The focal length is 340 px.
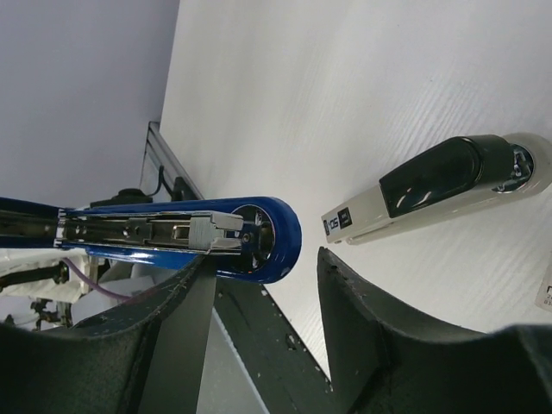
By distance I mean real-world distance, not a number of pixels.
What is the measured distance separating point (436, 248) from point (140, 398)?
0.713ft

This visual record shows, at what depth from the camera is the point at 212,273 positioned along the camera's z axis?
0.133 metres

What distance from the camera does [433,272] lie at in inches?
9.28

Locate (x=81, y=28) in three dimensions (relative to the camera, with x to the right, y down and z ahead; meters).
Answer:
(-0.336, -0.313, 0.578)

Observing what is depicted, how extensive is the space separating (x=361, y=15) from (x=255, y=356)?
0.384m

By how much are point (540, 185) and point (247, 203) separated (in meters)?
0.163

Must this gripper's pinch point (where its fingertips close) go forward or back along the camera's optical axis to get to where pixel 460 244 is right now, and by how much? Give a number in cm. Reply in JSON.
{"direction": "forward", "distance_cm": 7.1}

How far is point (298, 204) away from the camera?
34.9 centimetres

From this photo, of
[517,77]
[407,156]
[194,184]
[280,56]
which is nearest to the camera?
[517,77]

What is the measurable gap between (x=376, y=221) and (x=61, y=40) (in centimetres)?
63.5

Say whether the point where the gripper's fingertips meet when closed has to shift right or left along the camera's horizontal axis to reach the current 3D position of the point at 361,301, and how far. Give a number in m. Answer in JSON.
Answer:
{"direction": "right", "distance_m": 0.026}

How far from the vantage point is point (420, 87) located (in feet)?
0.775

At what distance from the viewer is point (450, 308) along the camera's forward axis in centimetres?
22.7

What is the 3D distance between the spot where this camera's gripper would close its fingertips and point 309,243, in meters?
0.194

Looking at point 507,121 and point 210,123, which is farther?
point 210,123

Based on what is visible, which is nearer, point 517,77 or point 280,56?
point 517,77

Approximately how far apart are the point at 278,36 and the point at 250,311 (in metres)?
0.325

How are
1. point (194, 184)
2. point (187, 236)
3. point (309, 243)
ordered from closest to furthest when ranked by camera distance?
1. point (187, 236)
2. point (309, 243)
3. point (194, 184)

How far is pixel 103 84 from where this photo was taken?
25.40 inches

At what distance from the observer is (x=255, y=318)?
41.9cm

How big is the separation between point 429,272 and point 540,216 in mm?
77

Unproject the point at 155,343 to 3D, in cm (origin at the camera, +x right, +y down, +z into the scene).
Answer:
(-2.5, 2.8, 6.9)

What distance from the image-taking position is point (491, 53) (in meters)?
0.200

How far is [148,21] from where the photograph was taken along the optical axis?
2.042 ft

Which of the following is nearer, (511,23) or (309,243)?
(511,23)

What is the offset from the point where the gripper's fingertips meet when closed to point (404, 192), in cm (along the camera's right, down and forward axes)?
(7.5, -3.0, 3.7)

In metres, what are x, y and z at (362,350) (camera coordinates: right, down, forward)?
(0.021, 0.033, 0.080)
